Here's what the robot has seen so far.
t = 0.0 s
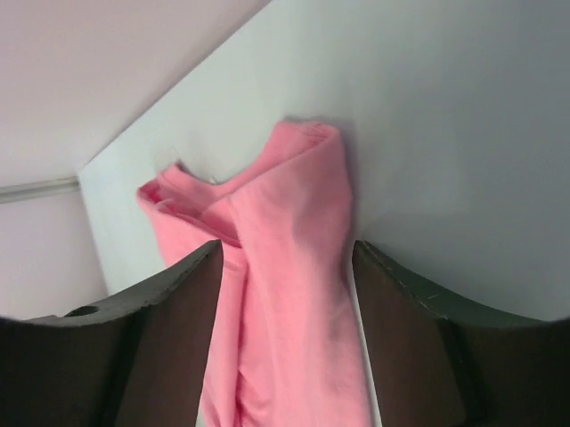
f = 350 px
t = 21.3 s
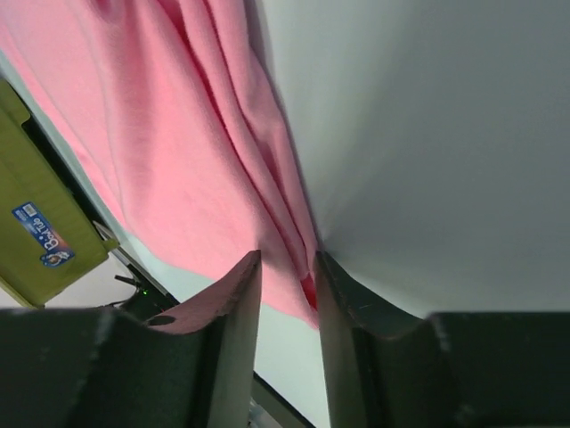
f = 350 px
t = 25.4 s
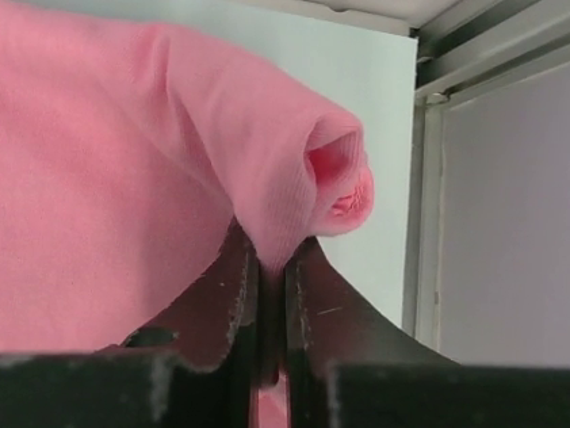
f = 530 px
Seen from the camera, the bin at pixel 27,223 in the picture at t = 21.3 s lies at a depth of 0.50 meters.
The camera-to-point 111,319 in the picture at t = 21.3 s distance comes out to 0.04 meters.
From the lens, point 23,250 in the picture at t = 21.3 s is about 0.51 meters away.
